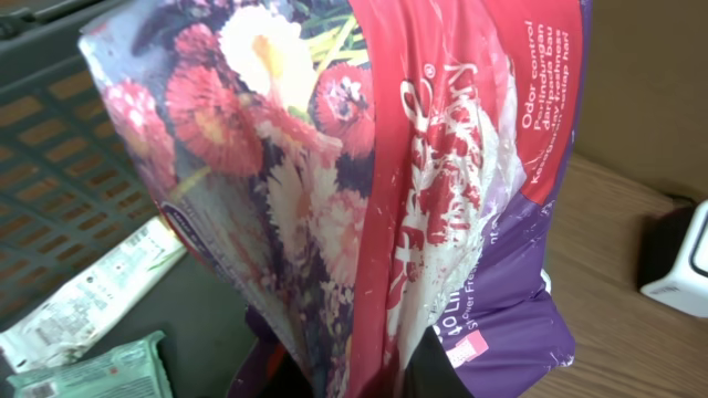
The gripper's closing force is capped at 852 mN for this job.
which is deeper the green packet located at (101,377) or the point at (329,241)
Answer:
The green packet located at (101,377), I'd say.
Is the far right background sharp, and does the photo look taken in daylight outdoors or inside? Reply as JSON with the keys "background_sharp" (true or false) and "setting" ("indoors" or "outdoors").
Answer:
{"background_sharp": false, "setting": "indoors"}
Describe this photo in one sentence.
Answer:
A crumpled, flower-printed plastic package in red and purple is held up close to the camera by dark gripper fingers, with a basket and other packets behind it.
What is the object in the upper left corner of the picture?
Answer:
It is a dark plastic basket or crate with a grid of holes in its side.
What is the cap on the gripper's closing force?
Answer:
852 mN
